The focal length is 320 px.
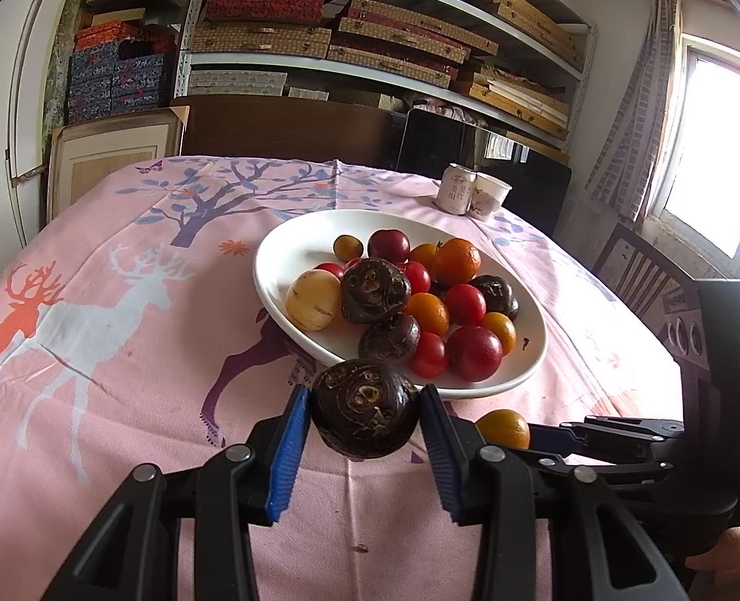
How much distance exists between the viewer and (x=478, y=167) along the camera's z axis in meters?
1.275

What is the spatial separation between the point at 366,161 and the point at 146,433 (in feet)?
4.170

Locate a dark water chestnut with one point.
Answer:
(366,408)

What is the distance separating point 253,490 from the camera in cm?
6.6

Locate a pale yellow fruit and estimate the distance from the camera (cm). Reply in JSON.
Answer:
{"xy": [312, 300], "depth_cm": 19.8}

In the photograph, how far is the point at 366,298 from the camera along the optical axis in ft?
0.627

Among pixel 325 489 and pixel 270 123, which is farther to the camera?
pixel 270 123

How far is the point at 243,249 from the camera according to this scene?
0.998ft

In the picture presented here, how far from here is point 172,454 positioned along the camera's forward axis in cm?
12.9

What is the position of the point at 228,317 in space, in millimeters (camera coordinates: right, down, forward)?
(-106, 12, 224)

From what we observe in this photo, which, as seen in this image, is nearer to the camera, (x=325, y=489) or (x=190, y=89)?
(x=325, y=489)

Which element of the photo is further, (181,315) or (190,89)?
(190,89)

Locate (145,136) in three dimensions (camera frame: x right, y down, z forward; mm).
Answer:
(-840, -633, 874)

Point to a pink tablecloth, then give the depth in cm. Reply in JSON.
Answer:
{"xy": [108, 388], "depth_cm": 14.3}

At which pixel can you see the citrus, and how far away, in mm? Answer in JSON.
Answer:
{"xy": [505, 428], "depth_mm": 150}

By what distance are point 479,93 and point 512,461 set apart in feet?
4.908

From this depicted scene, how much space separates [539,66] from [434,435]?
2.079m

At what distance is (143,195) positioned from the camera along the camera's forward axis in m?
0.375

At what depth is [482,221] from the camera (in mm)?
593

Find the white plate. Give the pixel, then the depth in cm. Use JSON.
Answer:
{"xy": [285, 242], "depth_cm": 28.0}

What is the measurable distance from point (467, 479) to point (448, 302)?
0.561 ft

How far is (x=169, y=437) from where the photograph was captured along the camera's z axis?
136 mm

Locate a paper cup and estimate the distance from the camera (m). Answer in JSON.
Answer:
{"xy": [489, 197], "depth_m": 0.564}
